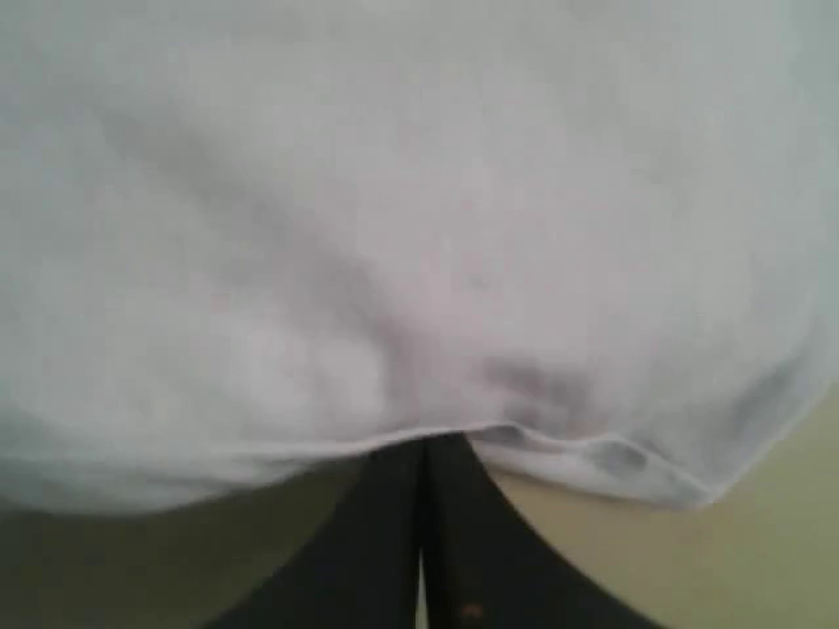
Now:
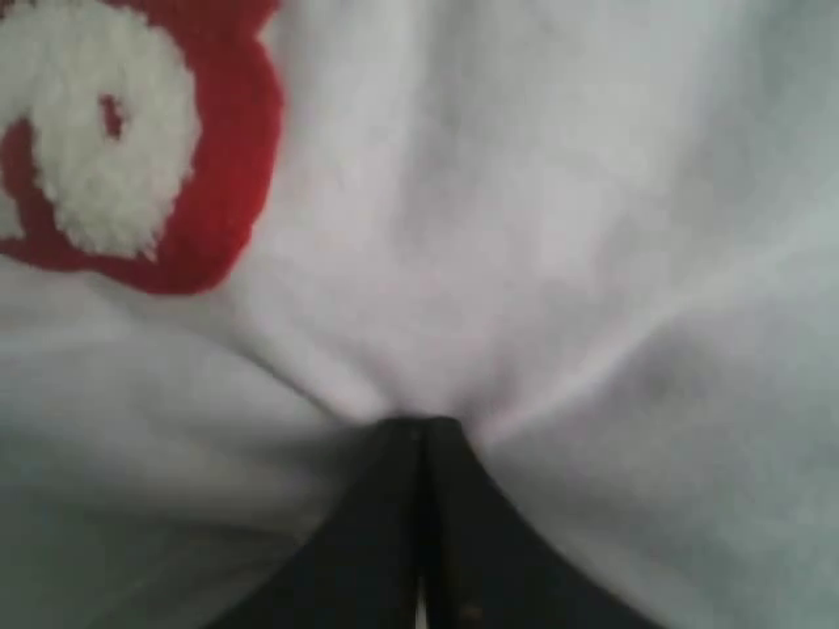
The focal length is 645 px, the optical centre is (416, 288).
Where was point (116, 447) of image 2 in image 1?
out of view
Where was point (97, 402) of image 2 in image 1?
out of view
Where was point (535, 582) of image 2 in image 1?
on the gripper
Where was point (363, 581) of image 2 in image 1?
on the gripper
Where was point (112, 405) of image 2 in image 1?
out of view
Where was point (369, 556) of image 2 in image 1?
on the gripper
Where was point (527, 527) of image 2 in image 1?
on the gripper
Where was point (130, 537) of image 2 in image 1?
out of view
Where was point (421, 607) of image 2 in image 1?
on the gripper
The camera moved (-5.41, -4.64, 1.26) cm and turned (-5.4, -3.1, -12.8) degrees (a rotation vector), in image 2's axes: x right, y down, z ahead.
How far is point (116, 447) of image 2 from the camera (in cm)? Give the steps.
In image 1: out of view, so can't triangulate
Depth: about 11.1 cm
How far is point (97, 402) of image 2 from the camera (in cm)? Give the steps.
In image 1: out of view, so can't triangulate
Depth: about 11.0 cm
